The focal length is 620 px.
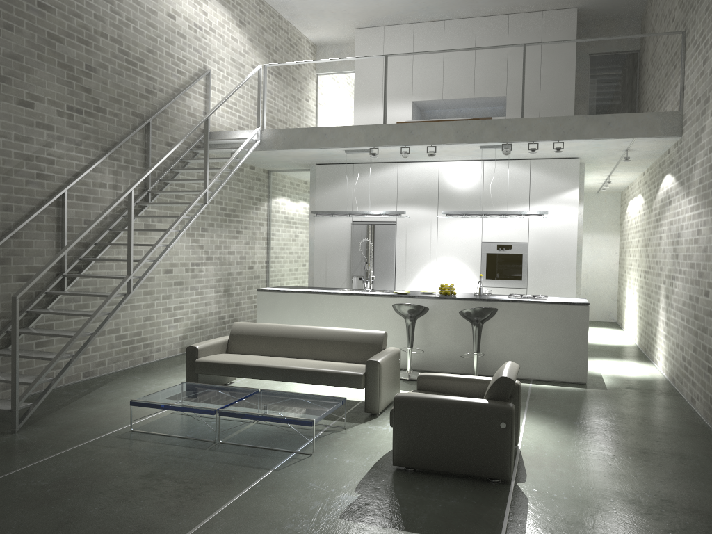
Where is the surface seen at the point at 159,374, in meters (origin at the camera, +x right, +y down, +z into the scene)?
(-2.38, 1.30, 7.49)

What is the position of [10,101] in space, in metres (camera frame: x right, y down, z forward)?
(-3.37, -1.61, 6.00)

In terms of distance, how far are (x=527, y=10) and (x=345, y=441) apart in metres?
9.31

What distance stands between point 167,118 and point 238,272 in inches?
117

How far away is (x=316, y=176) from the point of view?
10.4 meters

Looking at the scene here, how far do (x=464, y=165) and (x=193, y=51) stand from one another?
440 cm

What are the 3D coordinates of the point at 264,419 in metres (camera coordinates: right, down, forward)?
(-0.71, 1.18, 4.77)

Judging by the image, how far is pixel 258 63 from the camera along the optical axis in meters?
10.9

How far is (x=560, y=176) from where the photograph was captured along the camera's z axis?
9224 millimetres

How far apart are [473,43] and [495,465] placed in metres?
9.44

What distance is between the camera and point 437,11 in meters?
11.4

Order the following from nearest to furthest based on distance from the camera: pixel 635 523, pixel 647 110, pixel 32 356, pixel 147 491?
1. pixel 635 523
2. pixel 147 491
3. pixel 32 356
4. pixel 647 110

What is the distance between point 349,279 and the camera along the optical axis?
33.7 ft

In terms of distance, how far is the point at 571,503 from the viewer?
3.86 m

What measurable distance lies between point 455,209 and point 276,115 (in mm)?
4143

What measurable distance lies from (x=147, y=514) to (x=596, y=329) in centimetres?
1108

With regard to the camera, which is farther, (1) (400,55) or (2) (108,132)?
(1) (400,55)

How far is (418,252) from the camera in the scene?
390 inches

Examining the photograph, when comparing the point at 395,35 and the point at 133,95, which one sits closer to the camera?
the point at 133,95

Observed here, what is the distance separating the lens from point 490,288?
9581 millimetres

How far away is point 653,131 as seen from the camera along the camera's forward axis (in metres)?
7.47

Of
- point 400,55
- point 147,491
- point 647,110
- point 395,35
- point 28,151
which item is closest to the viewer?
point 147,491

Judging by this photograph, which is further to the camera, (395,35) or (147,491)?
(395,35)
